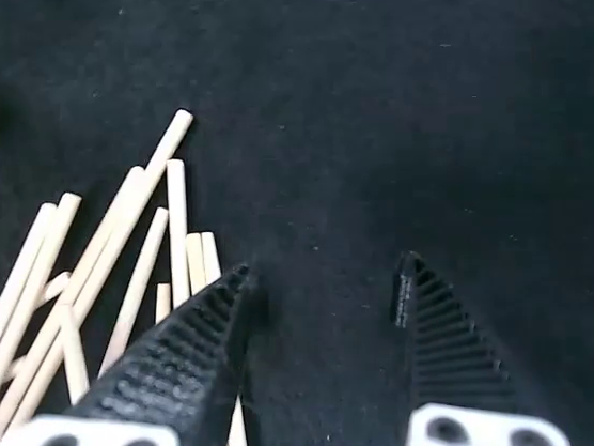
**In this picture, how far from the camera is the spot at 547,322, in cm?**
15.8 centimetres, roughly.

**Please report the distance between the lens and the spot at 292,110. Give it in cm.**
Depth: 17.5 centimetres.

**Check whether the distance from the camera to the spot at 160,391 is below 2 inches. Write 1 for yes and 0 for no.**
0

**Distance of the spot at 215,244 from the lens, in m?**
About 0.177 metres from the camera.

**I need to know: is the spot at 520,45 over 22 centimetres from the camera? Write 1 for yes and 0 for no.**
0

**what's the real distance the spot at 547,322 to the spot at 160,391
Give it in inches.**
Looks like 5.0 inches.

